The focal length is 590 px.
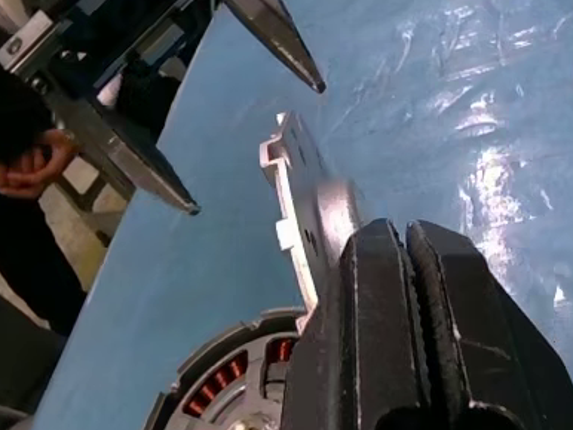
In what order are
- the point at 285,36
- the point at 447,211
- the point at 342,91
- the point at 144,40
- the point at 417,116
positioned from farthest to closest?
the point at 342,91
the point at 417,116
the point at 447,211
the point at 144,40
the point at 285,36

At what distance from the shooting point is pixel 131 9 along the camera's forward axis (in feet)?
0.672

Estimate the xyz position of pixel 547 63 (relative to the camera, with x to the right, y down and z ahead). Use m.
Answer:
(0.129, -0.075, 0.276)

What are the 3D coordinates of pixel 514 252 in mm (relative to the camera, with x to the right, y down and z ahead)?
(87, 15, 217)

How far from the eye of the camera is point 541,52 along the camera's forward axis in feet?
0.928

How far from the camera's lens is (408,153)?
281mm

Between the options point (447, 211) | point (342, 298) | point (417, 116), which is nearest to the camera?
point (342, 298)

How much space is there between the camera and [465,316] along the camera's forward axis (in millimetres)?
68

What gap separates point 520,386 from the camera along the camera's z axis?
0.201 ft

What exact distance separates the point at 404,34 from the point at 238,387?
249mm

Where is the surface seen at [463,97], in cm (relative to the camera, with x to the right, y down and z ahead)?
(9.1, -6.0, 29.0)

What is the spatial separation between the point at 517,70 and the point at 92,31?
20.0cm

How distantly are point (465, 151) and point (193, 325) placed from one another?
148mm

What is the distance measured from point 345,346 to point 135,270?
272 mm

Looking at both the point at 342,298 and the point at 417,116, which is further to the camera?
the point at 417,116

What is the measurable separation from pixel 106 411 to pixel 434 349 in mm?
229

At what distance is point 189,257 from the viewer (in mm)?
310

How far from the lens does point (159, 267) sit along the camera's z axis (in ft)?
1.038

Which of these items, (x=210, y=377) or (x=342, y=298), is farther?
(x=210, y=377)

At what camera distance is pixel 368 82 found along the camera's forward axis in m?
0.337

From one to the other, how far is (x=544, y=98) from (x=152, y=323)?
214 mm

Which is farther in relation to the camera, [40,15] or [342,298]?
[40,15]

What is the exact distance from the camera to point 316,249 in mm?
114
